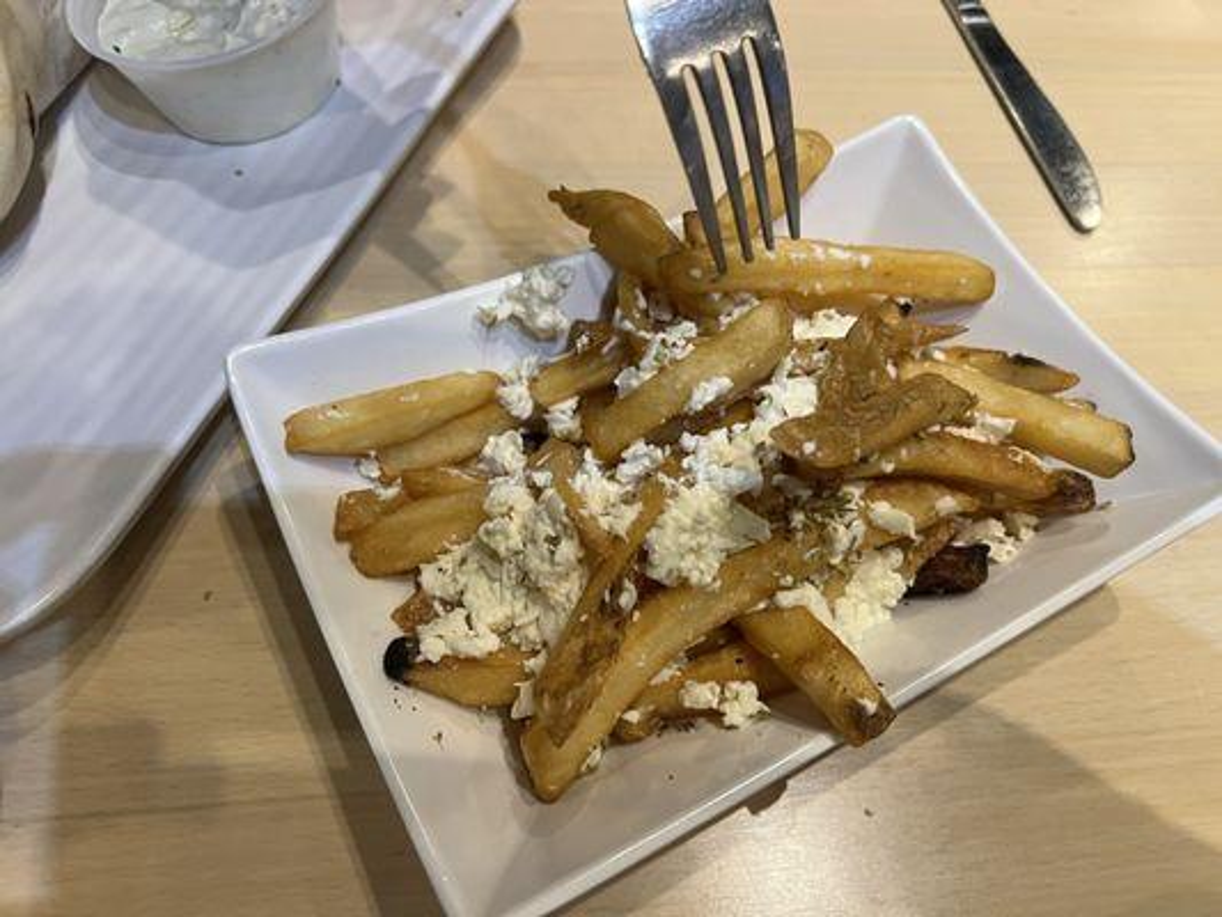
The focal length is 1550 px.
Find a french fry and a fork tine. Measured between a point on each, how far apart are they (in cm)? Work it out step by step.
French fry: at (824, 276), depth: about 33.4 cm
Fork tine: at (780, 118), depth: about 32.4 cm
Offset in the image plane: about 3.3 cm
Depth offset = 33.4 - 32.4 = 1.0 cm
Distance = sqrt(offset in the image plane^2 + depth offset^2) = sqrt(3.3^2 + 1.0^2) = 3.4 cm
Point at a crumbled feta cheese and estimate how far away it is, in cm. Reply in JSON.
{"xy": [505, 576], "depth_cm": 30.8}
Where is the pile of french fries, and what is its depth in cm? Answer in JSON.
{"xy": [808, 482], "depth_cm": 30.6}
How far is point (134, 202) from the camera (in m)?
0.413
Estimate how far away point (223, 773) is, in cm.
32.9
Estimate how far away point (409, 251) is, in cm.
41.5
